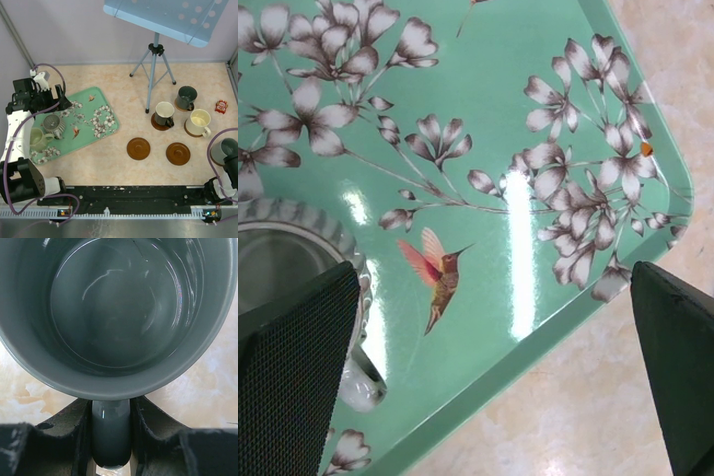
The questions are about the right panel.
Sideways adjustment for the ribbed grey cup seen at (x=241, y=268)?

Estimate: 5.8 inches left.

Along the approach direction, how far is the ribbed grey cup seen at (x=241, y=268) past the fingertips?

Close to 2.8 inches.

